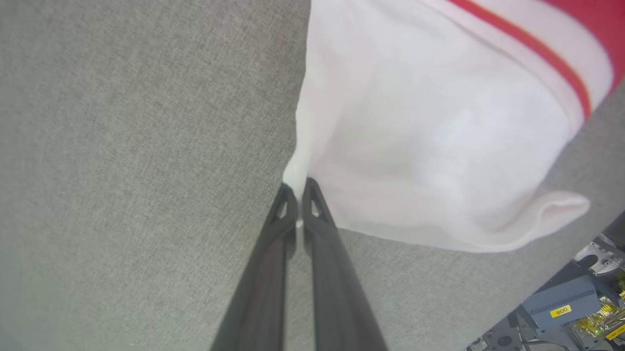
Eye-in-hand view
In camera coordinates, the surface at (497, 304) has a depth of 15cm.
The depth of the surface at (274, 153) is 13cm.
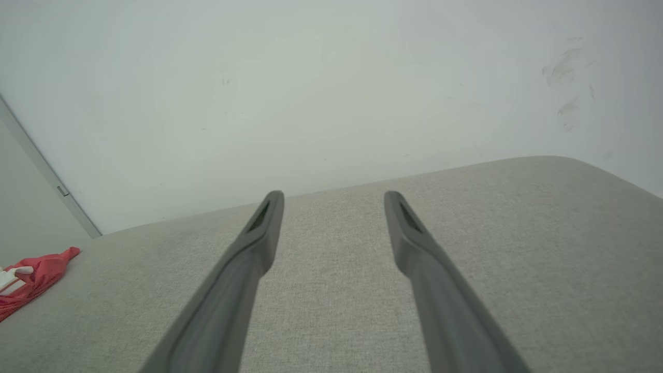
In camera coordinates, the surface at (526, 26) has a depth of 49cm.
The depth of the surface at (422, 128) is 60cm.
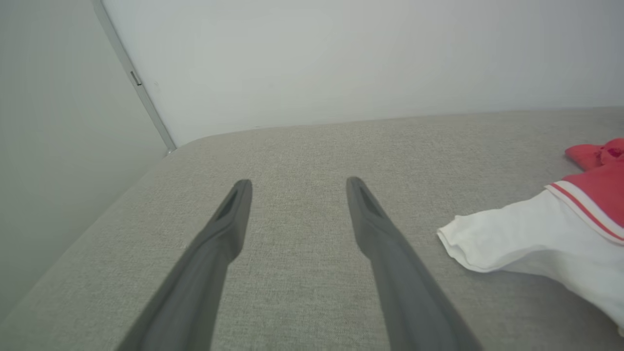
In camera coordinates, the surface at (332, 209) has a depth of 24cm.
The depth of the surface at (310, 75) is 56cm.
